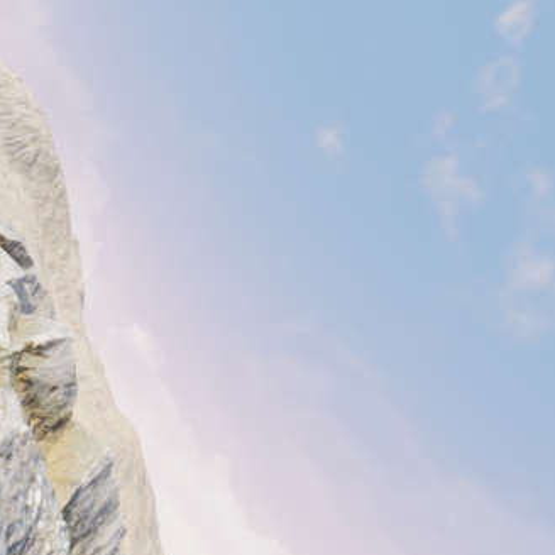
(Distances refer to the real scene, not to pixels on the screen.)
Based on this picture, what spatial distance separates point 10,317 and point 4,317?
2.64ft

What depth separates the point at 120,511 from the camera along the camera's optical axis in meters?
29.7

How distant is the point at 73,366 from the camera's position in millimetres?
27911

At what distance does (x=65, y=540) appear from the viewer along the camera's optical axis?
21.4 metres

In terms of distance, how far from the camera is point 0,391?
74.1 ft

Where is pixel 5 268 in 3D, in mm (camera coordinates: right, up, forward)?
(-18190, 612, 33589)

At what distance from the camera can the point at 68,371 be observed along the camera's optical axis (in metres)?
27.7

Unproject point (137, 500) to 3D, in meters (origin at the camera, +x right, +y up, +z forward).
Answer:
(-19.87, -29.59, 76.06)

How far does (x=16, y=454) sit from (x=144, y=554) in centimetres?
6329

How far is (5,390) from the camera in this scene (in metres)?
22.8

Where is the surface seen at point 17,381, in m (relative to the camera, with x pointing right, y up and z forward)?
(-12.86, -5.02, 25.57)

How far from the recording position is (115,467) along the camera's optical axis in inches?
2884

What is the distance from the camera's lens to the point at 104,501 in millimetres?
27716

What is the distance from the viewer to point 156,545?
80.4 m
